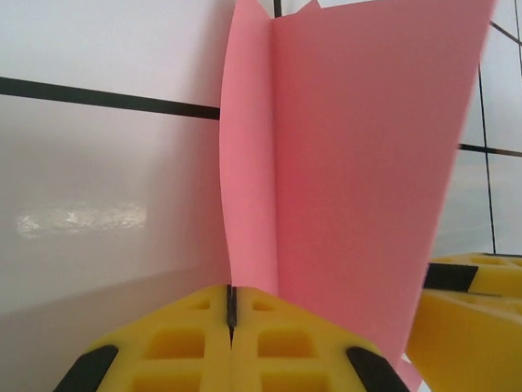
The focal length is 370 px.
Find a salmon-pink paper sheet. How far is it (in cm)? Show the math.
Location: (345, 98)
Edge pixels: (220, 120), (447, 177)
Span in pixels = √((447 - 220)² + (177 - 120)²) = 234 px
Physical span ≈ 6.4 cm
Depth = focal length × physical span / span in pixels = 370 × 6.4 / 234 = 10.1 cm
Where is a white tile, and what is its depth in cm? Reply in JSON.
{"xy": [119, 19], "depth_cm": 10.0}
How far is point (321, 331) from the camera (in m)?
0.068
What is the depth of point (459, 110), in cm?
8.8
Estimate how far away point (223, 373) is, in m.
0.056
